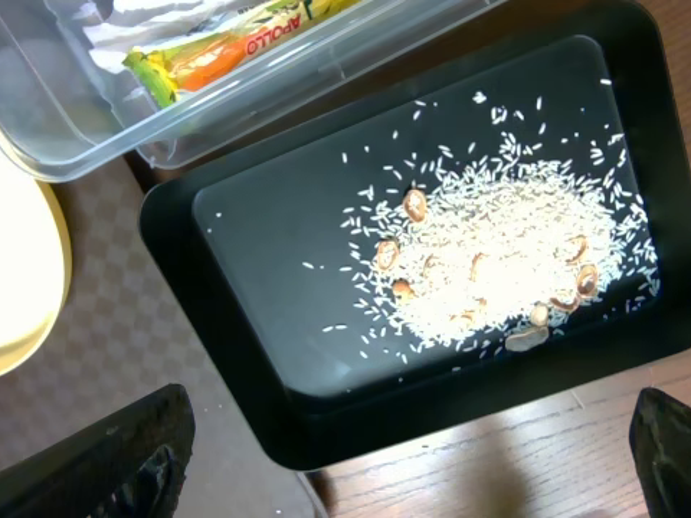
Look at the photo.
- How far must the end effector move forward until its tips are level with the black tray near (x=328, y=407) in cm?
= 17
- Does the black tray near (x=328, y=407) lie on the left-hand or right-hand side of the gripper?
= left
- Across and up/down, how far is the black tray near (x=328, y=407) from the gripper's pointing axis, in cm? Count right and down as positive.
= [-5, 15]
